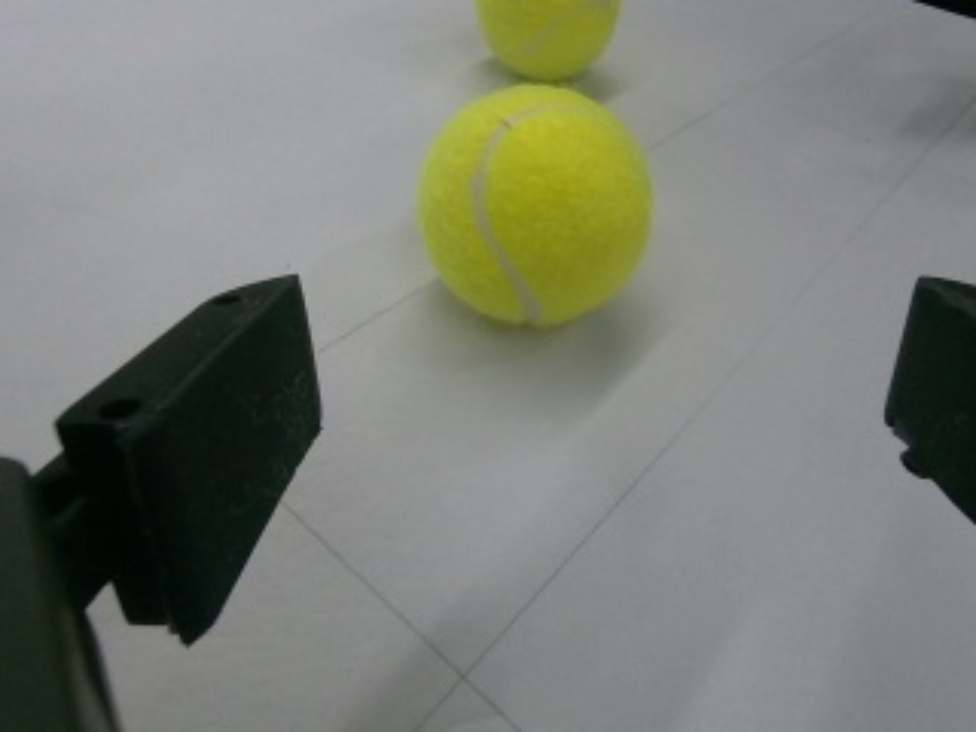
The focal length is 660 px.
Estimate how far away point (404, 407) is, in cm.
17.6
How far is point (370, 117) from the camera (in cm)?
28.1
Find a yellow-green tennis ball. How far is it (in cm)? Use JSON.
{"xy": [544, 35], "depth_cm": 28.7}
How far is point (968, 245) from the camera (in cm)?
27.0
